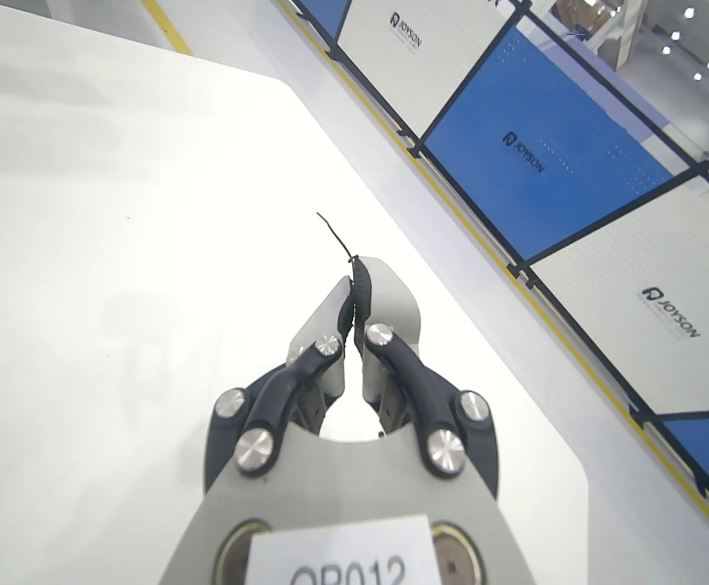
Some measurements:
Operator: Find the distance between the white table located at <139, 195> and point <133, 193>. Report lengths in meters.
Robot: About 0.006 meters
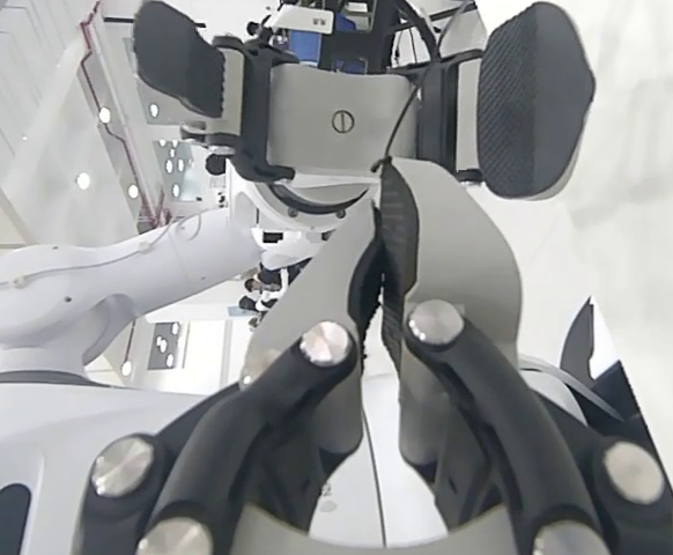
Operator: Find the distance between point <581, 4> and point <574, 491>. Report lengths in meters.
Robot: About 0.298 meters
